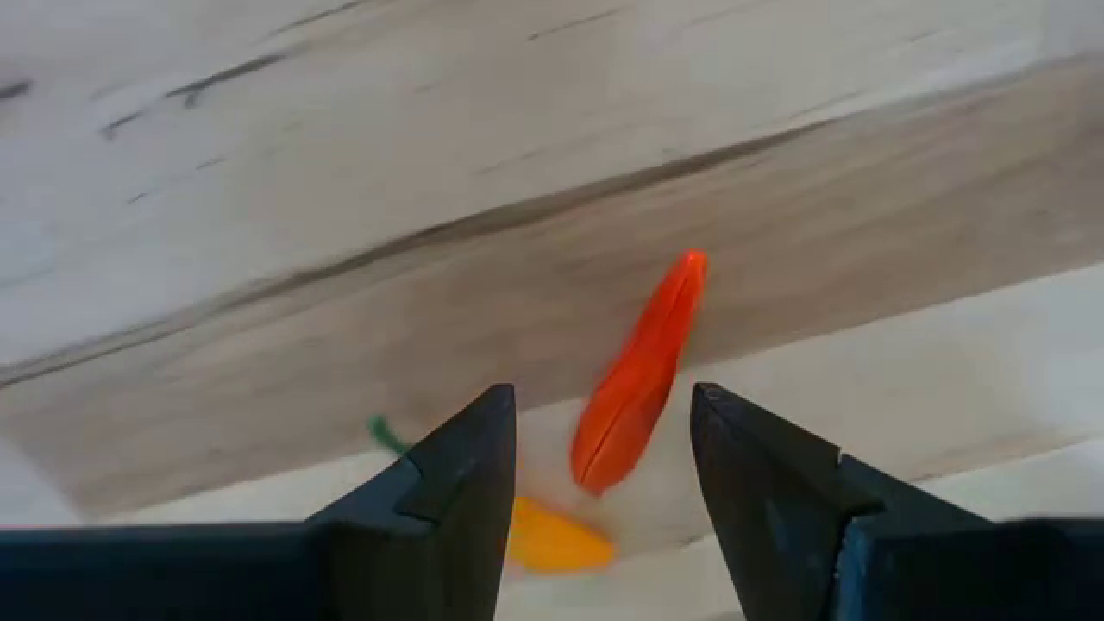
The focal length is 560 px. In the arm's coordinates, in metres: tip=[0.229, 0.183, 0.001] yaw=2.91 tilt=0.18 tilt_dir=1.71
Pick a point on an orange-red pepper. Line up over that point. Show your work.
Orange-red pepper: pixel (642, 366)
Spot straight below the gripper: (616, 398)
Offset right in the image ≈ 0.004 m
Offset up in the image ≈ 0.007 m
Image right, in the arm's axes = (cos(yaw), sin(yaw)) = (cos(2.91), sin(2.91)) = (-0.973, 0.230)
Image up, in the arm's axes = (-sin(yaw), cos(yaw)) = (-0.230, -0.973)
Move = offset right · image right + offset up · image up = 0.004 · (-0.973, 0.230) + 0.007 · (-0.230, -0.973) = (-0.006, -0.006) m
New position = tip + move = (0.229, 0.183) + (-0.006, -0.006) = (0.223, 0.177) m
Distance to move = √((-0.006)² + (-0.006)²) = 0.008 m
Lined up before moving (within 0.02 m)? 0.008 < 0.02, so yes
